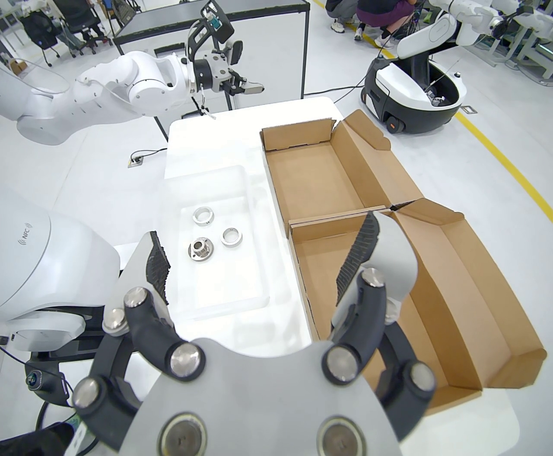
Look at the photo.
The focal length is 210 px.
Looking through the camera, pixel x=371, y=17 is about 2192 millimeters away.
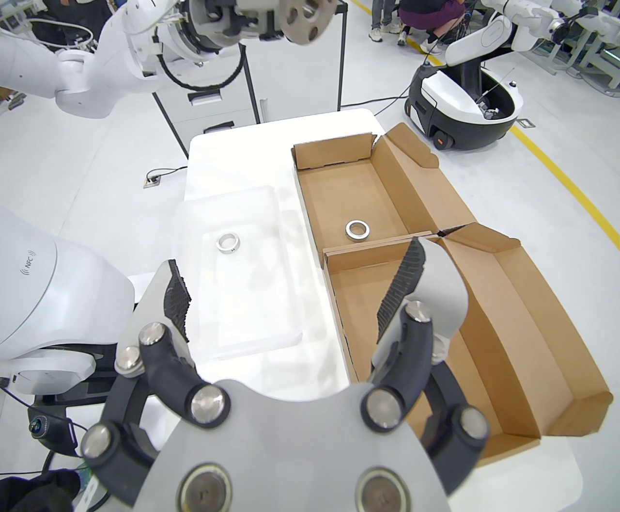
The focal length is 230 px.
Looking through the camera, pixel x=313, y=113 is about 1029 millimeters away.
